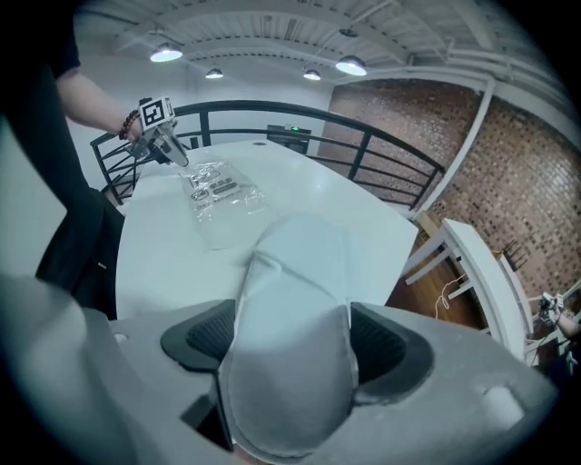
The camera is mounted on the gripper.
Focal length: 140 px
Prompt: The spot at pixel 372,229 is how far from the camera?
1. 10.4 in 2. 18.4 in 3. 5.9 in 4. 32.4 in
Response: 1

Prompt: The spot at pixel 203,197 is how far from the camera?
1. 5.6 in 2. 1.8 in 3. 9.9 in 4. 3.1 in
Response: 3

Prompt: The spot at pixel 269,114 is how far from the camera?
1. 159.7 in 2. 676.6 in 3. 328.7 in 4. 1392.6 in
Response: 1

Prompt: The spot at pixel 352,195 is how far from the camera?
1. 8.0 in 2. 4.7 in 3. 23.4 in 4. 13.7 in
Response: 4

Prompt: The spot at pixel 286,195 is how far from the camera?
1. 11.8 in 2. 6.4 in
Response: 1

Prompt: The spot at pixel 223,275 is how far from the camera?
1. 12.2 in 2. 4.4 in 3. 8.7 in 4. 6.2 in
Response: 4

